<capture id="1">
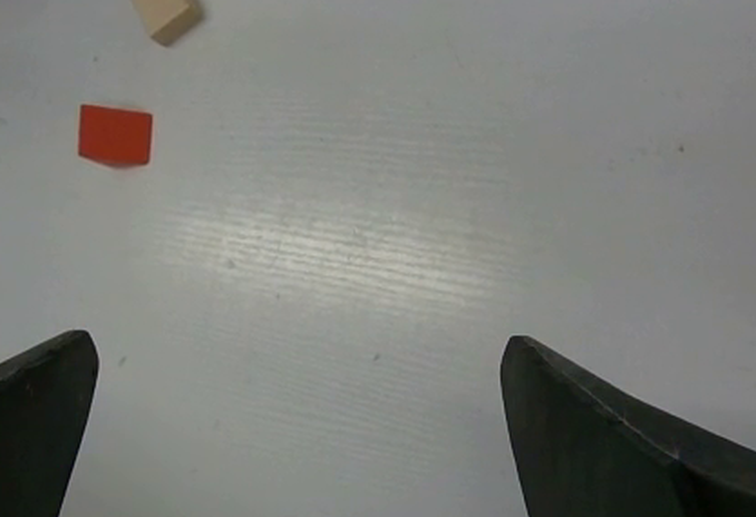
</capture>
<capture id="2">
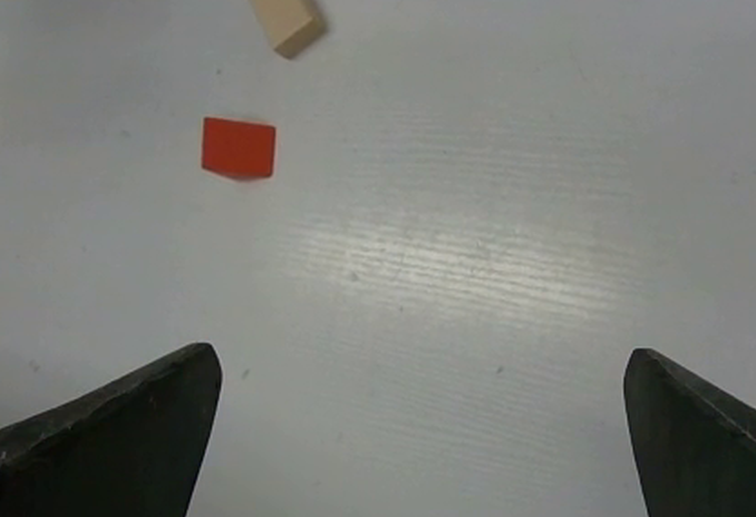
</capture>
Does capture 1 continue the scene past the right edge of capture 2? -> Yes.
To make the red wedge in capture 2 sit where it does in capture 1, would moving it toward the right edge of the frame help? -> No.
